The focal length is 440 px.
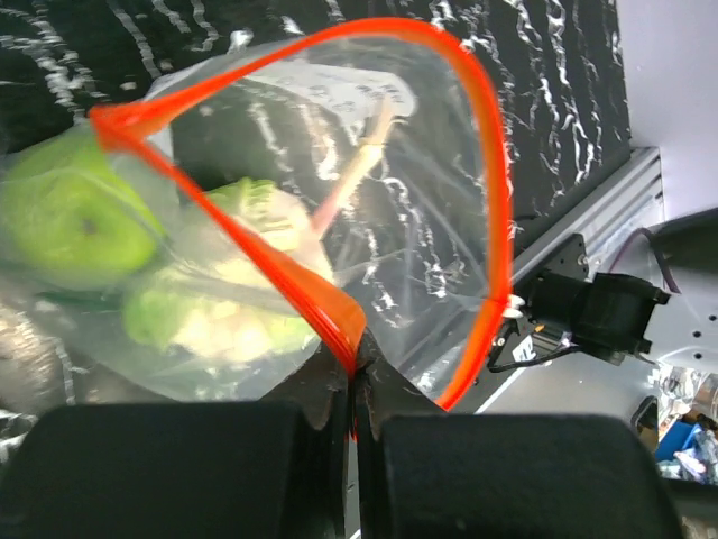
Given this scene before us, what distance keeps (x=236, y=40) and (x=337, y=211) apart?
0.507 feet

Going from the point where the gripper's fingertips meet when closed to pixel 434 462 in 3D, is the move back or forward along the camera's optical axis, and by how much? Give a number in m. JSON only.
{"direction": "back", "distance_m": 0.118}

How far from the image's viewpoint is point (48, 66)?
25.2cm

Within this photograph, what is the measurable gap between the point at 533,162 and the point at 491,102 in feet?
0.311

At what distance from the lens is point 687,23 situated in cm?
52.6

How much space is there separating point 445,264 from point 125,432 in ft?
1.473

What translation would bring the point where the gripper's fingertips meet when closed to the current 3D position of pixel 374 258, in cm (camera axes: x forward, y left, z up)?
(26.7, -1.5, 3.3)

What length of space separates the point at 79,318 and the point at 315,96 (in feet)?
0.803

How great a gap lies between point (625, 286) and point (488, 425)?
456 millimetres

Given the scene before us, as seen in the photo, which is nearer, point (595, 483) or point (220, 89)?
point (595, 483)

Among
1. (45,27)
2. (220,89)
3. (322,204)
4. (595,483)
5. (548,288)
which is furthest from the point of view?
(548,288)

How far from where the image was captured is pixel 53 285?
27.4 centimetres

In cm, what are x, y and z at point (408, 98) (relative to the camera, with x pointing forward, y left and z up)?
(40.7, -4.5, 16.3)

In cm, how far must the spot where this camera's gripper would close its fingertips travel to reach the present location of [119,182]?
22.7

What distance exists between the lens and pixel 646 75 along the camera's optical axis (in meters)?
0.585

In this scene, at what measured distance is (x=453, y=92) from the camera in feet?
1.397

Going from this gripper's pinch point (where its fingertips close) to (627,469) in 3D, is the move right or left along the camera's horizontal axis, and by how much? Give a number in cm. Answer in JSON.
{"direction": "right", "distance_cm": 2.1}

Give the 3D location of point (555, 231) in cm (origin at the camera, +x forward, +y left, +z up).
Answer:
(54.5, -24.4, 5.2)

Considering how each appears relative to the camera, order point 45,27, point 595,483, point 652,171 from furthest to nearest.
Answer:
point 652,171 > point 45,27 > point 595,483

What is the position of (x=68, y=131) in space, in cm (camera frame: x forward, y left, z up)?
(26.3, 17.7, 8.6)

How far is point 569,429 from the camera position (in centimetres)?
3.3

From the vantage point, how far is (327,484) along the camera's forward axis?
0.054 meters

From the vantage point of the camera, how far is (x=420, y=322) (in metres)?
0.456

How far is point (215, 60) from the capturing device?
11.76 inches

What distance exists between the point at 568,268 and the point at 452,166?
0.227 metres

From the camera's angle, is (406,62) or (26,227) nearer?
(26,227)
